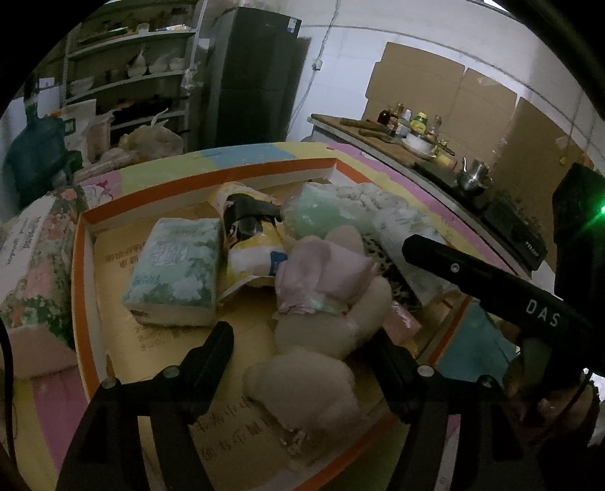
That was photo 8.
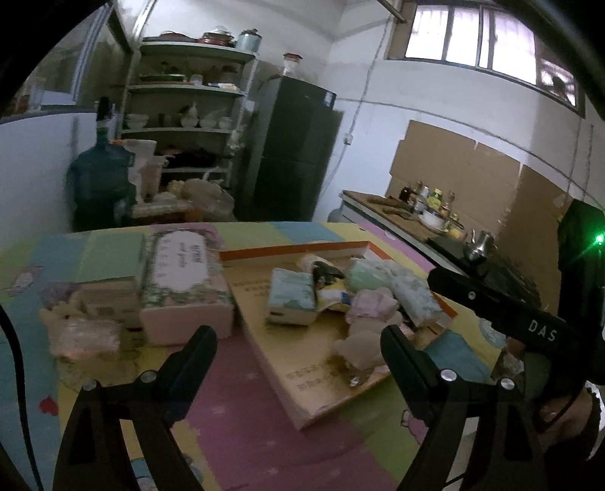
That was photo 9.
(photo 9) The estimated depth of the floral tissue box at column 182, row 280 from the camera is 188 mm.
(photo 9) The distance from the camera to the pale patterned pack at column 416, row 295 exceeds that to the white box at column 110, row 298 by 124 mm.
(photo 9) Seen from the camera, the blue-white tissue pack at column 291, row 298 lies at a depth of 243 mm.
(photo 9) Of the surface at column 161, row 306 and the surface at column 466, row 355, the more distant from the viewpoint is the surface at column 466, row 355.
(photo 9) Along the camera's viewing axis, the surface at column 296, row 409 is 145 mm out.
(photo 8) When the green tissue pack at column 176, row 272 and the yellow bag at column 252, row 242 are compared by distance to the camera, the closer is the green tissue pack.
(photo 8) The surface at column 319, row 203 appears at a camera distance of 149 mm.
